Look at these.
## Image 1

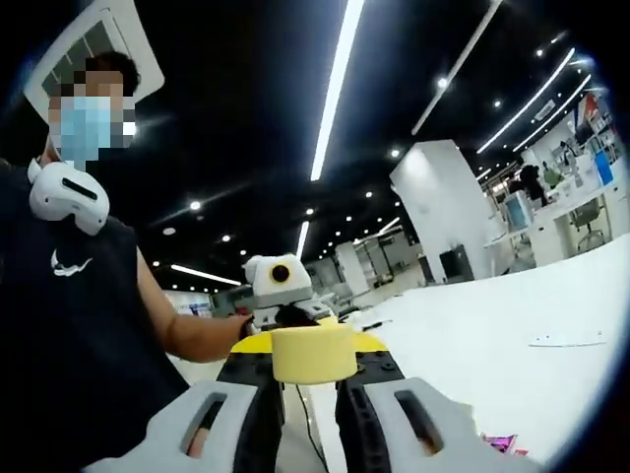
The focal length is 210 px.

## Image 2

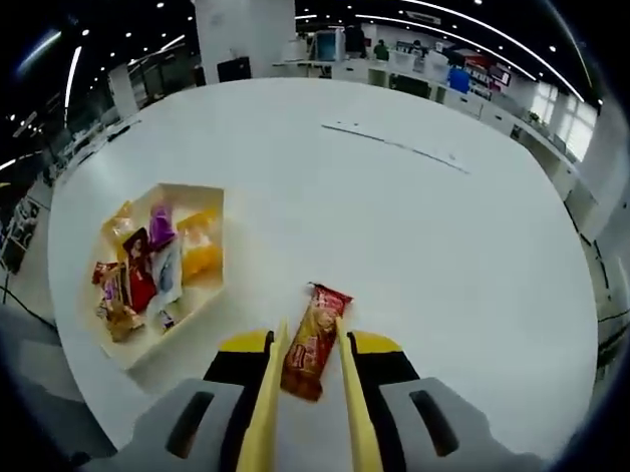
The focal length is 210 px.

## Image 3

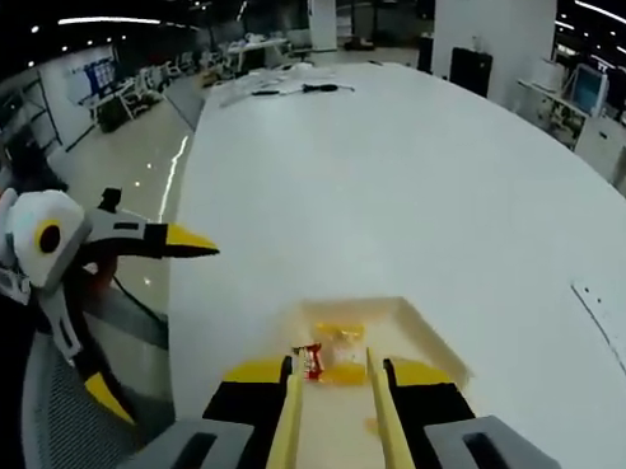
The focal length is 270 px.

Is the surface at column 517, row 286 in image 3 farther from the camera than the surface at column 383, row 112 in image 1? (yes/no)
no
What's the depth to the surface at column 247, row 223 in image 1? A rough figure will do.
384 centimetres
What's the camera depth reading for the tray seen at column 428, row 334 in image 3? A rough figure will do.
24 centimetres
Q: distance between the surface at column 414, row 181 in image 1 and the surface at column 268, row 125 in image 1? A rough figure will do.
243 centimetres
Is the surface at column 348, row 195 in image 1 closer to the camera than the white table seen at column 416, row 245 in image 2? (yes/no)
no
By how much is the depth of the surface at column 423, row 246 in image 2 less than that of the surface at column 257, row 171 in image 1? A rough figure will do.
247 centimetres
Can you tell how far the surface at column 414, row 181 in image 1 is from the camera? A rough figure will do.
305 centimetres
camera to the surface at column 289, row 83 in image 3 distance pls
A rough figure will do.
105 centimetres
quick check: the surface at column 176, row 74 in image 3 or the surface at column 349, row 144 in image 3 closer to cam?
the surface at column 349, row 144 in image 3
